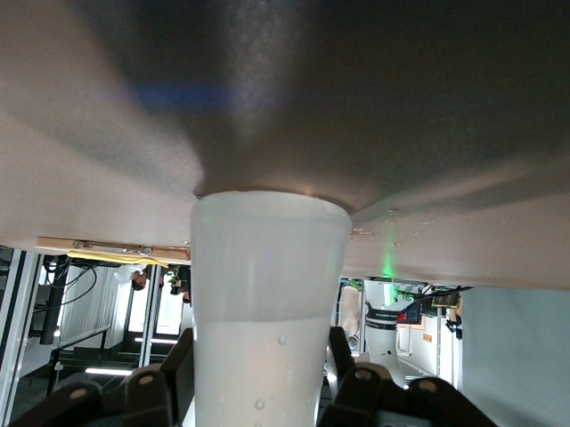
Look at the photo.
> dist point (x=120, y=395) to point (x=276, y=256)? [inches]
The distance is about 2.7 in.
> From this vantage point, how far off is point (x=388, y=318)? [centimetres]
125.8 cm from the camera.
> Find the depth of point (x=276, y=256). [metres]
Approximately 0.119 m.
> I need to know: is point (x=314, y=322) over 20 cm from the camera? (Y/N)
N.
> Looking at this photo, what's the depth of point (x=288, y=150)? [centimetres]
Approximately 8.9 cm.
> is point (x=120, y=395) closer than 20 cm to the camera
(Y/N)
Y.
